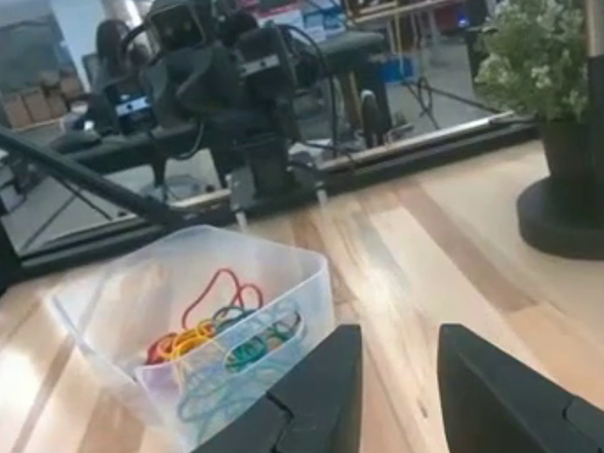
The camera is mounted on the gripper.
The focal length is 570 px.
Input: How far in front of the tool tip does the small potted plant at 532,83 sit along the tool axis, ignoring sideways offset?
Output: 0.42 m
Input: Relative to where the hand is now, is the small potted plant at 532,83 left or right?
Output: Right
